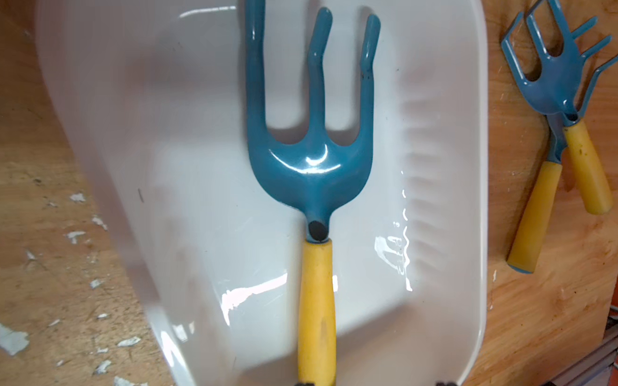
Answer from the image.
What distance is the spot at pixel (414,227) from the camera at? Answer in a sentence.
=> Looking through the camera, the spot at pixel (414,227) is about 8.8 inches away.
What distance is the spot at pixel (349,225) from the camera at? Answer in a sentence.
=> Looking through the camera, the spot at pixel (349,225) is about 8.2 inches away.
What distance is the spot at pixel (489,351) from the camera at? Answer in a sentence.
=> Looking through the camera, the spot at pixel (489,351) is about 11.9 inches away.
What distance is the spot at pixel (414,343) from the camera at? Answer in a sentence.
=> Looking through the camera, the spot at pixel (414,343) is about 8.7 inches away.
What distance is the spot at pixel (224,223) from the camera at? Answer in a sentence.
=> Looking through the camera, the spot at pixel (224,223) is about 7.2 inches away.
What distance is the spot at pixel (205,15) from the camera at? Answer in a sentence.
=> Looking through the camera, the spot at pixel (205,15) is about 6.4 inches away.
